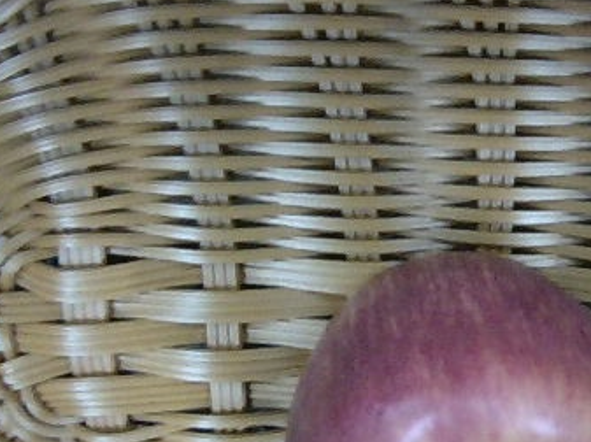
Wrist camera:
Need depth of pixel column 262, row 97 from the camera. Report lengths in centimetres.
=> 18.1 centimeters
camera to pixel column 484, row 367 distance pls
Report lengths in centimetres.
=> 13.8 centimeters
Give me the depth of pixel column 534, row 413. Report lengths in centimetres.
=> 13.2 centimeters
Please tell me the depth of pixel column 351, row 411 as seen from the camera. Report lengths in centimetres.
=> 14.7 centimeters
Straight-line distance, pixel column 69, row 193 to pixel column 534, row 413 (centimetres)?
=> 11.7 centimeters
